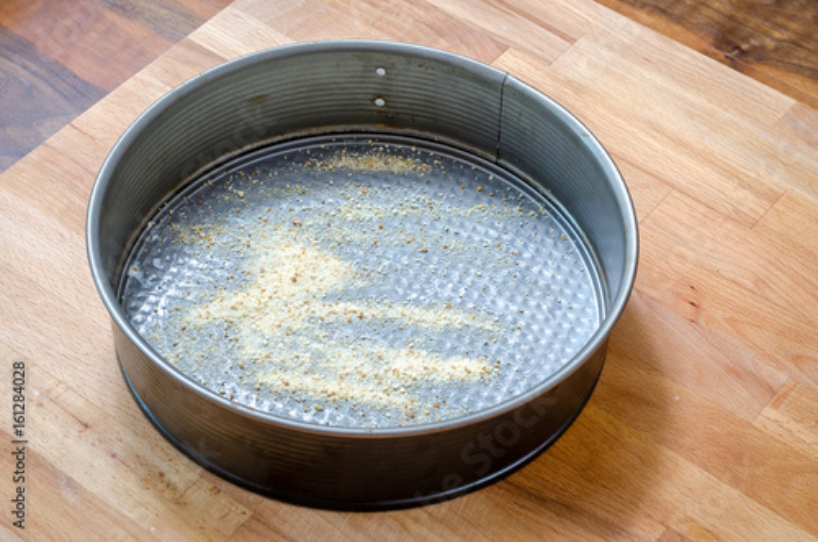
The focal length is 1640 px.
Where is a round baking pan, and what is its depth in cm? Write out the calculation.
Position in the image: (362, 272)
Opposite edges: (92, 257), (632, 282)
Apparent span = sqrt((632 - 92)**2 + (282 - 257)**2) = 541 px
True span ~ 25.5 cm
Depth = focal length * true span / apparent span = 1640 * 25.5 / 541 = 77.3 cm
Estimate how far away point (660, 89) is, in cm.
86.0
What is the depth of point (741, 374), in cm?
75.8
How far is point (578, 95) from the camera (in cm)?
85.7
